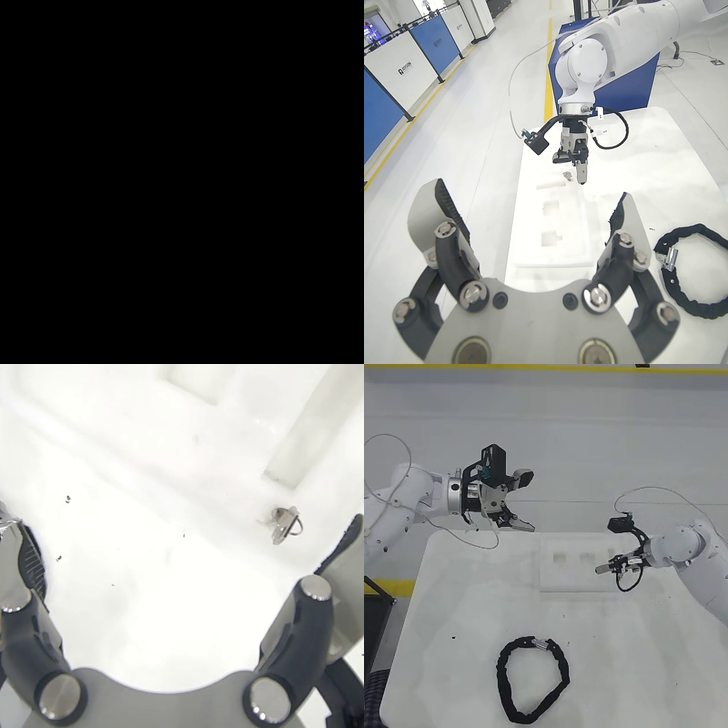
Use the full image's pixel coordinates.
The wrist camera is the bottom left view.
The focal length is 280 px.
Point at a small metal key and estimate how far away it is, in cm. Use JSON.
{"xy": [287, 522], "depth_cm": 17.3}
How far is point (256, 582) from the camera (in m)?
0.237
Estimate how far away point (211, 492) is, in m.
0.190
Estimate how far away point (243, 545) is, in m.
0.232
